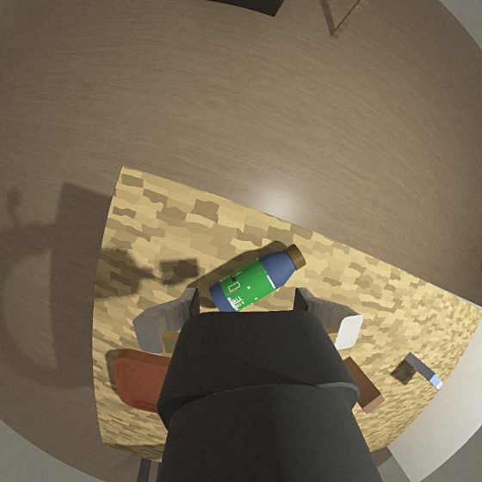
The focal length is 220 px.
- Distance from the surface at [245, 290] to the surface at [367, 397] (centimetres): 26 centimetres
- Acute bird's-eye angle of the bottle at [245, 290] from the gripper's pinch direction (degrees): 31°
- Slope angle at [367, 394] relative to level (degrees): 90°
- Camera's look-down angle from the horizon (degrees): 79°
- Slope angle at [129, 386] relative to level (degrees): 0°
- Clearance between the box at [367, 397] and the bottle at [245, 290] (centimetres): 22 centimetres
